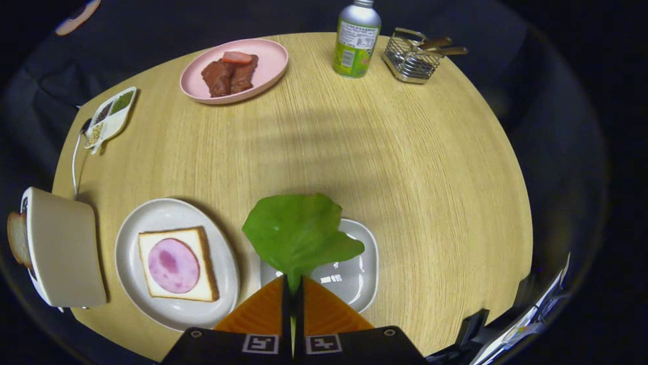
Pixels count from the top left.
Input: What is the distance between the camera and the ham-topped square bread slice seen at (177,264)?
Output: 20.0 cm.
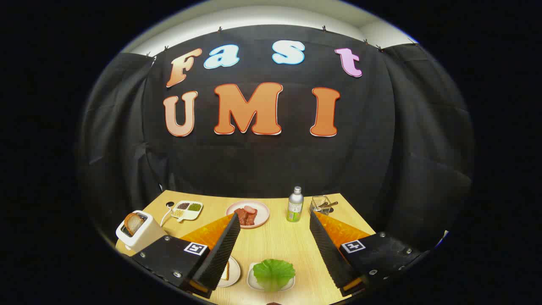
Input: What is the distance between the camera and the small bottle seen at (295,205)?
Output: 52.4 cm.
